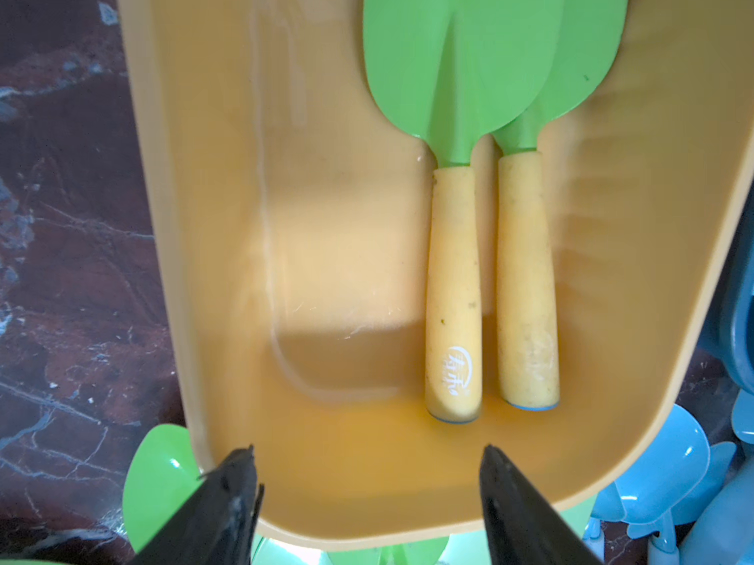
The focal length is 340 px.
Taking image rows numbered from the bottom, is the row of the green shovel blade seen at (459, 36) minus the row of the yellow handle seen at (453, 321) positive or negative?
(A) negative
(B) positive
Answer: B
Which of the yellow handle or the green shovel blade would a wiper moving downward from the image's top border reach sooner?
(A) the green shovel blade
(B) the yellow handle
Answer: A
